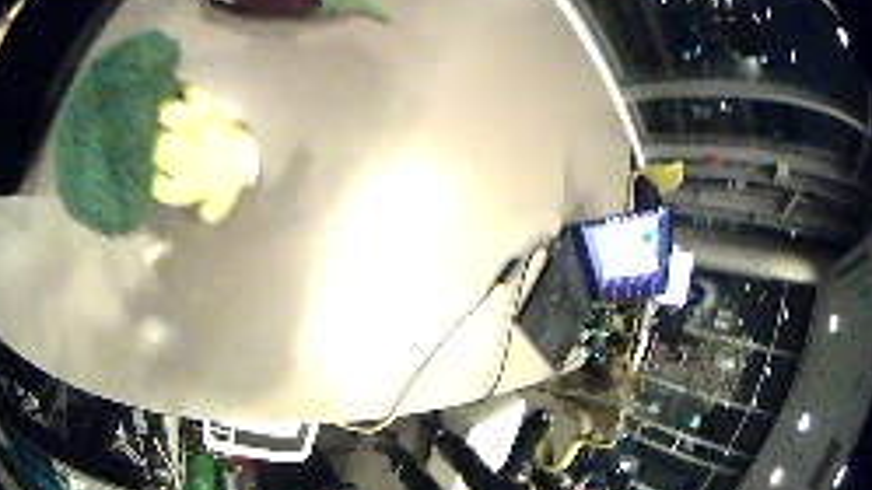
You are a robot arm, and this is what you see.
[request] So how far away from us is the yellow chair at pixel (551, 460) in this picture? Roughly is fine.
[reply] 222 cm
